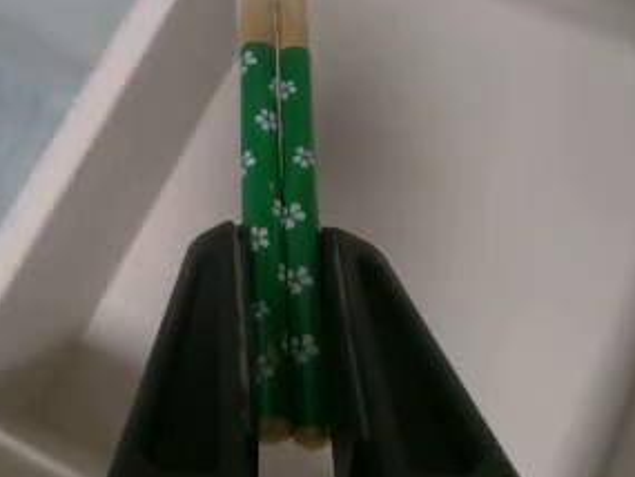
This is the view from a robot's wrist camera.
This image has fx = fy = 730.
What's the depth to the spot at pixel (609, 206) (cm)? 49.8
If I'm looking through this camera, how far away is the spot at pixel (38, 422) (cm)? 43.1
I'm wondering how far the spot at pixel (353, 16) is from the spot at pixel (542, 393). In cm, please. 27.9
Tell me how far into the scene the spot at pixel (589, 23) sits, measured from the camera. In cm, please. 51.6
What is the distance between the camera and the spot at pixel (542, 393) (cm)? 47.3
